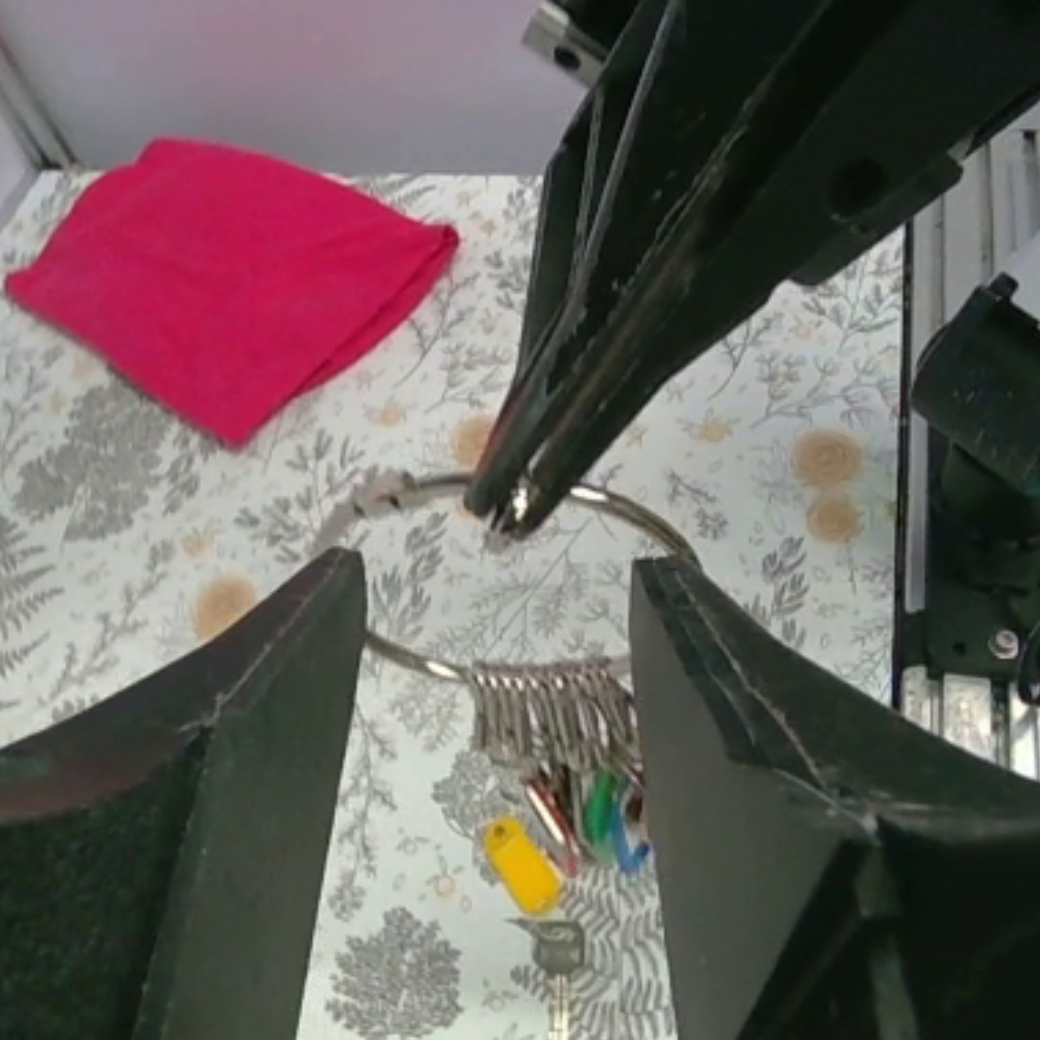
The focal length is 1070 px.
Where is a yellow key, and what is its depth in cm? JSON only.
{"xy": [530, 879], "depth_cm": 49.3}
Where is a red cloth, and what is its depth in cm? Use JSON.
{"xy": [226, 275], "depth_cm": 75.8}
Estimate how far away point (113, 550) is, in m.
0.65
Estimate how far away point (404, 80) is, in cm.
81.3
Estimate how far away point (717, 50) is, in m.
0.15
